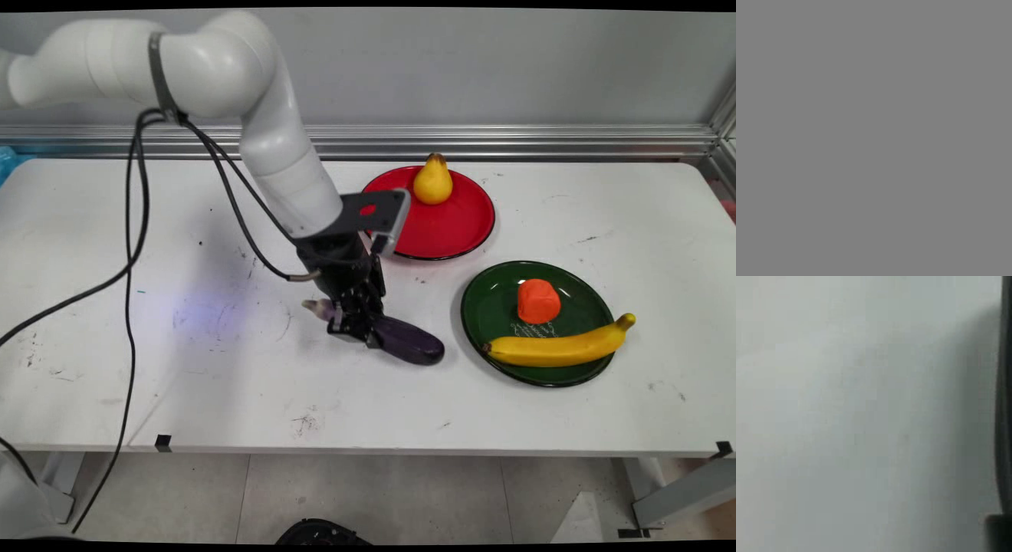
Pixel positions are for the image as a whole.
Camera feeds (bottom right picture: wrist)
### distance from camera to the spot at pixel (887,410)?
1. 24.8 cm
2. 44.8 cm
1

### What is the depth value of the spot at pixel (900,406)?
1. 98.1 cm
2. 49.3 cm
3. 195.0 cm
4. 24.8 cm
4

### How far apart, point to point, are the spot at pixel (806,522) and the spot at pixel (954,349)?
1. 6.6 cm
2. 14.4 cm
1

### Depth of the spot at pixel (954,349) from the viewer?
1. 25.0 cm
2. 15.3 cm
1

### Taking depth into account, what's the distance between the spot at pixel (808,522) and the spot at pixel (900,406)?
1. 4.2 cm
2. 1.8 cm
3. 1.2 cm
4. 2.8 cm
1

